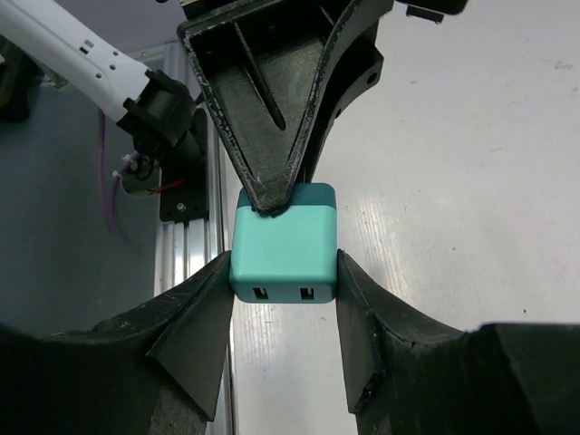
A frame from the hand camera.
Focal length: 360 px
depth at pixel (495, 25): 0.582 m
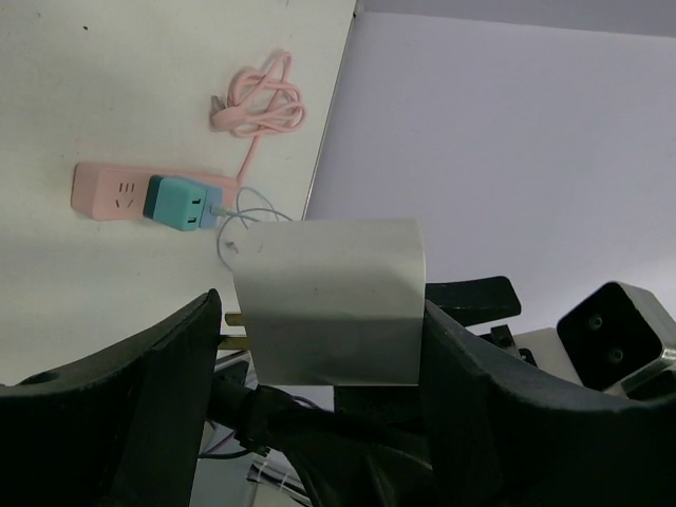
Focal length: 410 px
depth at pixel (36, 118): 0.294 m
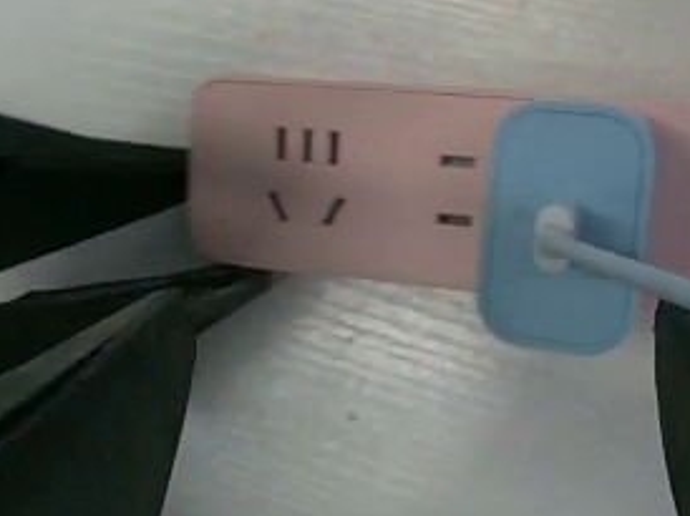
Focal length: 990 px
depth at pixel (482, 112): 0.208 m
